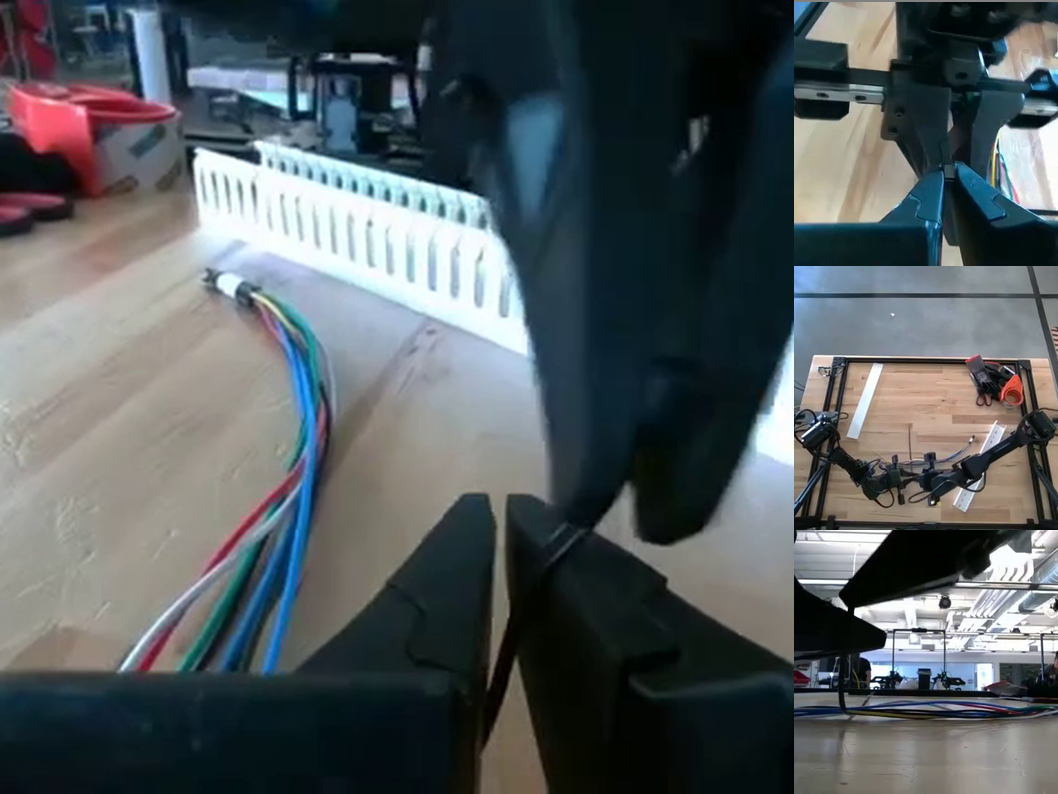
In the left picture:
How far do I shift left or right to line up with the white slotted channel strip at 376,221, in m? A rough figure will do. About 0.04 m left, I think.
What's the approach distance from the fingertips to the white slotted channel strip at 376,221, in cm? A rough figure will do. 26 cm.
